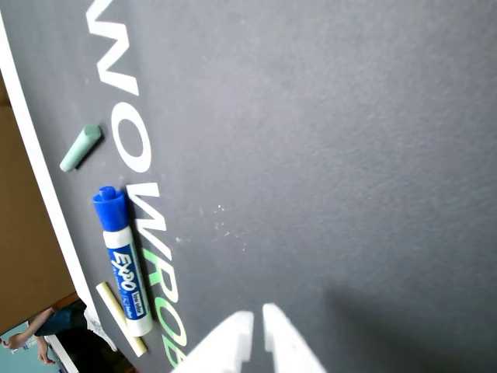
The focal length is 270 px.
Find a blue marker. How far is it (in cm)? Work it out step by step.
Location: (109, 202)
Endpoints: (112, 264), (136, 257)
Span in pixels = √((136 - 112)² + (264 - 257)²) = 25 px
Actual span ≈ 1.6 cm
Depth = focal length · actual span / span in pixels = 270 · 1.6 / 25 = 17.3 cm
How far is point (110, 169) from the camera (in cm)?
18.2
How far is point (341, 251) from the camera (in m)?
0.086
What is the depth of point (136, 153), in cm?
15.2
